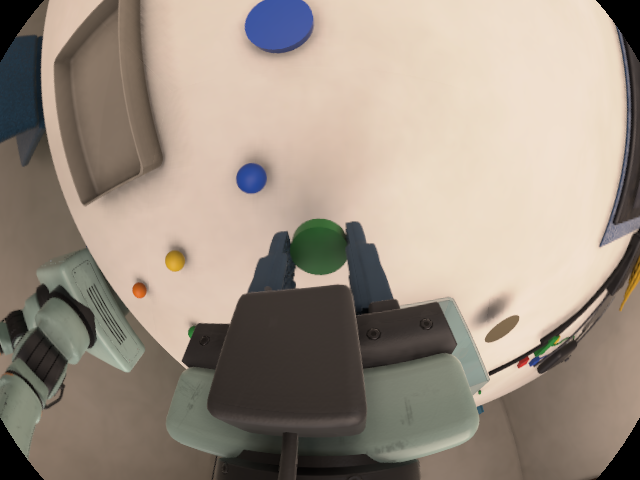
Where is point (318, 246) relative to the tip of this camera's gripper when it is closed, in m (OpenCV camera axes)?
(-0.001, 0.002, -0.012)

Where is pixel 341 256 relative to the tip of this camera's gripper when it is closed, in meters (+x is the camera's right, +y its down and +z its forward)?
(0.015, 0.009, -0.008)

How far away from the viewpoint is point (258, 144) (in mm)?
168

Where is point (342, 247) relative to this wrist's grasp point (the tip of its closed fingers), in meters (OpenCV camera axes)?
(0.015, 0.003, -0.012)

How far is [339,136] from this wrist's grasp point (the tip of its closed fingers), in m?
0.087

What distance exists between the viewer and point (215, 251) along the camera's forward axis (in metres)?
0.229

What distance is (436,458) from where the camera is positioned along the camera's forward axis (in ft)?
4.067

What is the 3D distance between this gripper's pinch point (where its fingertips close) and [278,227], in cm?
6.7

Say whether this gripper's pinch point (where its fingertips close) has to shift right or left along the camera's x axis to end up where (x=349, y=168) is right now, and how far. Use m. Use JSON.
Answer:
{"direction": "right", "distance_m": 0.025}

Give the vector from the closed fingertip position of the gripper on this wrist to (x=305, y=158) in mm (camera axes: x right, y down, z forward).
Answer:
(-12, -70, 16)

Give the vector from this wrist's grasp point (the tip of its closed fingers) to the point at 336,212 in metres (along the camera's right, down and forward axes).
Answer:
(0.016, -0.027, 0.042)

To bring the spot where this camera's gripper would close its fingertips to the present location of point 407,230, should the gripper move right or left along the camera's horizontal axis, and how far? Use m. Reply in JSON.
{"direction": "right", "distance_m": 0.087}

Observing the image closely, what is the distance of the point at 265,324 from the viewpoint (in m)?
0.047

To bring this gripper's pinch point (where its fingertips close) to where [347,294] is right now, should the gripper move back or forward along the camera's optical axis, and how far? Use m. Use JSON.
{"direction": "back", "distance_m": 0.106}

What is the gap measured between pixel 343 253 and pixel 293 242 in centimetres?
3.5

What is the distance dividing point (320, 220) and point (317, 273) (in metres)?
0.039

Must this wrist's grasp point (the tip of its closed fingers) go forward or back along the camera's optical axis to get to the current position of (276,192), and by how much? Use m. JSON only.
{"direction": "forward", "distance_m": 0.033}

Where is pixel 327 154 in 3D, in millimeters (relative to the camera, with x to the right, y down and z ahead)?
(6, -70, 172)

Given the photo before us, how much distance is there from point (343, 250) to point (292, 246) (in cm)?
3.4

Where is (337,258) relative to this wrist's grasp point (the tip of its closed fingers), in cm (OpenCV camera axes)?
(1.3, 1.1, -0.7)
